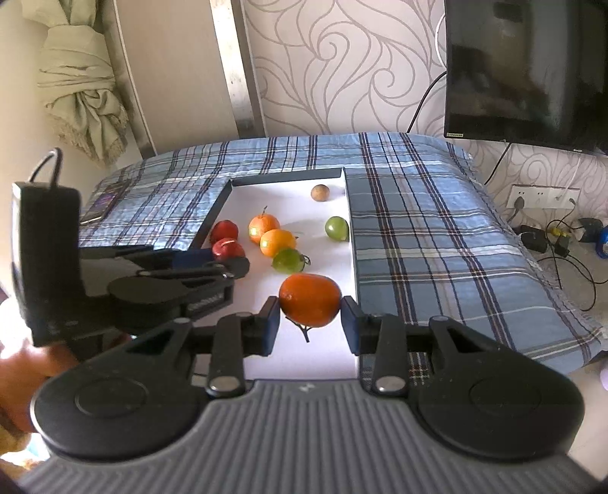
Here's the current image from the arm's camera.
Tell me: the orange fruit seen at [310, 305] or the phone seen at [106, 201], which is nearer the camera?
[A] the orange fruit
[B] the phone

[A]

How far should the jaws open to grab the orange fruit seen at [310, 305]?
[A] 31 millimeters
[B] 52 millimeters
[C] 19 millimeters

[A]

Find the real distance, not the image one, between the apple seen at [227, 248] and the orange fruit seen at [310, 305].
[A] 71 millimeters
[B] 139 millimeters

[B]

